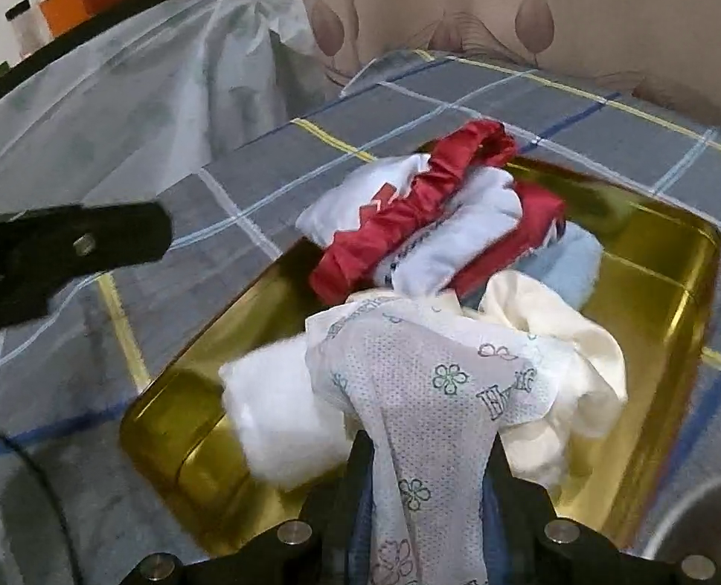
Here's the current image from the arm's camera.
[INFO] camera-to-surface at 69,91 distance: 23.3 inches
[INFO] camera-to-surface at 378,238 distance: 7.1 inches
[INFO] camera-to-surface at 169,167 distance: 29.4 inches
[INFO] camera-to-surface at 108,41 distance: 23.3 inches
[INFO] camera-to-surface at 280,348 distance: 7.4 inches
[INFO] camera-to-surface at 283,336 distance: 8.5 inches
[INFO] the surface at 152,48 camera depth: 25.4 inches
